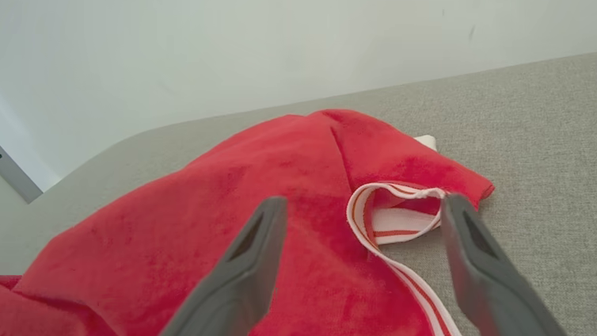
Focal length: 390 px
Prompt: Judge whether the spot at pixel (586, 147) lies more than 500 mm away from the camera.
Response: No.

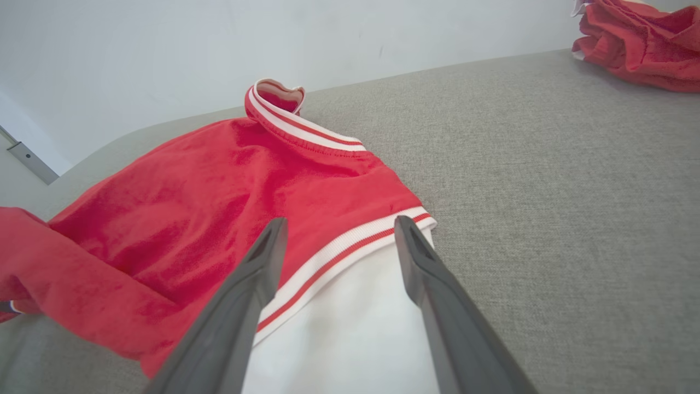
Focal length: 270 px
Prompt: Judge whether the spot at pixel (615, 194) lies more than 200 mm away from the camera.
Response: No.

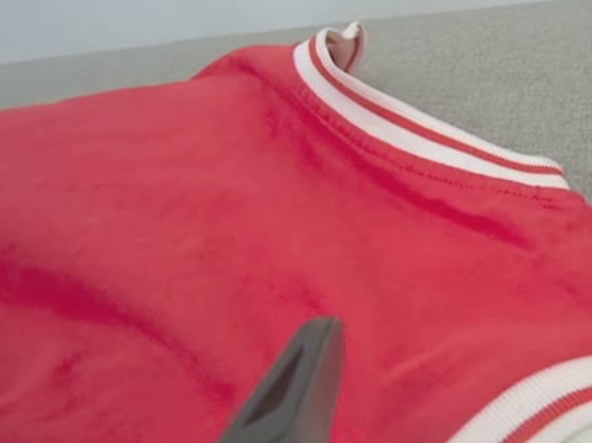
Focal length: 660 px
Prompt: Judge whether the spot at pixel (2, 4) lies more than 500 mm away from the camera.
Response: Yes.

